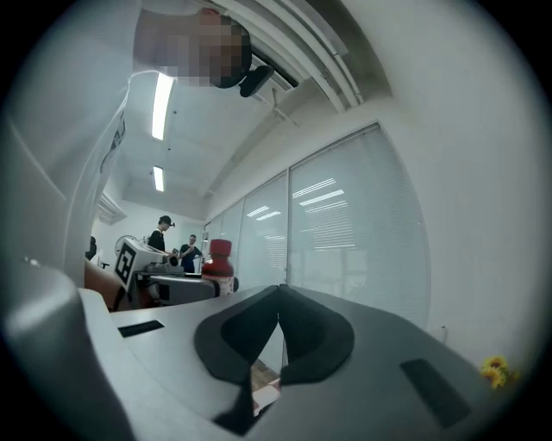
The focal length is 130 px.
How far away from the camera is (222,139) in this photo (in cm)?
216.4

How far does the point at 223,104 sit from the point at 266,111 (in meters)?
0.702

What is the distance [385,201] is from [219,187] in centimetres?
372.8

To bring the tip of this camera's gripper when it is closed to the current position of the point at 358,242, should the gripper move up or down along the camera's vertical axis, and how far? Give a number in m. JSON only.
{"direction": "down", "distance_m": 0.103}

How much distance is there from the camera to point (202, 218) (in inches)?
155.31

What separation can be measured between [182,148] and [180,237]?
2.649m

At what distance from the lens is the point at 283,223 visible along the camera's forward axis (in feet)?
4.602

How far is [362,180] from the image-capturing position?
87.3 cm

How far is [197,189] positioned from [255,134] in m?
2.608

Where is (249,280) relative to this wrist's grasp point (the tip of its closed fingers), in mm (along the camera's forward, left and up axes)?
(1506, 351, -746)

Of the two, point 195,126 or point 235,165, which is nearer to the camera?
point 195,126

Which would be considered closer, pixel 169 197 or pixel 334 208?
pixel 334 208

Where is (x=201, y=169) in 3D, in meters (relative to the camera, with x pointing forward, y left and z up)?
(2.873, 1.882, 1.269)

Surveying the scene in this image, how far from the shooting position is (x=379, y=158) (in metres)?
0.791

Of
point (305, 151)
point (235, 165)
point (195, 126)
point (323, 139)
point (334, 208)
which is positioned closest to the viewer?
point (334, 208)

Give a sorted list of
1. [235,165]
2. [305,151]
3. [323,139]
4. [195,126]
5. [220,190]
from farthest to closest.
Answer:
[220,190] → [235,165] → [195,126] → [305,151] → [323,139]

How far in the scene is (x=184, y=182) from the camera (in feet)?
10.664

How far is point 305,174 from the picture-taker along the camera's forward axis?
4.357 feet

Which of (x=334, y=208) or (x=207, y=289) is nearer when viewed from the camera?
(x=207, y=289)

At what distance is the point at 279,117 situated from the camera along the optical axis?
183.9 cm

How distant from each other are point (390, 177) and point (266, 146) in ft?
6.328

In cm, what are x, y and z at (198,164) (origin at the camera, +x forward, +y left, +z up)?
(270.5, 186.1, 133.8)

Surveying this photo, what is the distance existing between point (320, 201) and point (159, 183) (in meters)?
3.894

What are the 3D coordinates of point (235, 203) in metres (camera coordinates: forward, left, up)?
(2.434, 0.804, 0.314)

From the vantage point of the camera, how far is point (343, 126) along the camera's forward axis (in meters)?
1.065

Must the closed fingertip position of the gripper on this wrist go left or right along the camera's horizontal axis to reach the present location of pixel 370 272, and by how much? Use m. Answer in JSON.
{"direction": "right", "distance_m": 0.608}

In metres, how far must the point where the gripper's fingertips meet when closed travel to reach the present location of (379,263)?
0.891
